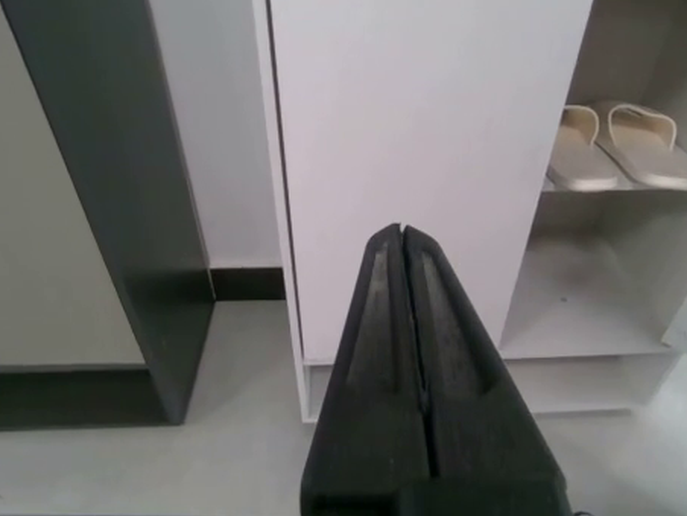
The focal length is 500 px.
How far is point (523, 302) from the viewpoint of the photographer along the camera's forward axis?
59.3cm

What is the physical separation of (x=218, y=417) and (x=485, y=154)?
43.9 centimetres

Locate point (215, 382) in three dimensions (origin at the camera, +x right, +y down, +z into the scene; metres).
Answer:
(-0.165, 0.161, 0.643)

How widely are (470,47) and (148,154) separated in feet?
1.133

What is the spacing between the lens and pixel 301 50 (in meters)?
0.332

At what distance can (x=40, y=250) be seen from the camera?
0.426 m

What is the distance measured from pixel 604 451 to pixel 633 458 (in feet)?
0.106

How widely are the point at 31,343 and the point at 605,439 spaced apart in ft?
2.112

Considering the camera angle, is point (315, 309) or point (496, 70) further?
point (315, 309)

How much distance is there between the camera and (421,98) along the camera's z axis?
13.90 inches

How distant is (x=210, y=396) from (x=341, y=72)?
449 millimetres

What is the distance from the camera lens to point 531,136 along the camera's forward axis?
14.73 inches

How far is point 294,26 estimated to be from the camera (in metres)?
0.322

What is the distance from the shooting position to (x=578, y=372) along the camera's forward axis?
611 millimetres

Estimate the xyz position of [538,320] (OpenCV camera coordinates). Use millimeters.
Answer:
(228, 73, 570)

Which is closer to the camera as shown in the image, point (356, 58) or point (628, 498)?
point (356, 58)

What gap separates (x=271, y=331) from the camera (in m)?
0.720

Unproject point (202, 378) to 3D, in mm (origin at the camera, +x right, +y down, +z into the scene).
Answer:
(-183, 157, 651)

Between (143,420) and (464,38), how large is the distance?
52.7 cm

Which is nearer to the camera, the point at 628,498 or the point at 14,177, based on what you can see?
the point at 14,177

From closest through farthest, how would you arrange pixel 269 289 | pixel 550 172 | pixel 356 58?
pixel 356 58, pixel 550 172, pixel 269 289

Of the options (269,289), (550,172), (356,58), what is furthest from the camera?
(269,289)

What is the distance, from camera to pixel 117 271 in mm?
446
